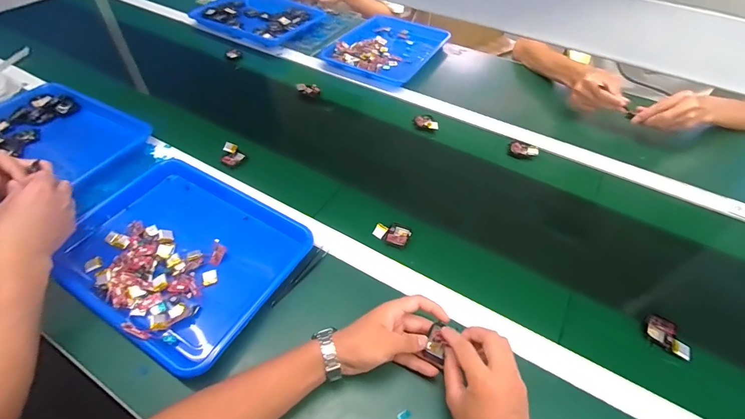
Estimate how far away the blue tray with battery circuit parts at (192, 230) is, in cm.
54.9
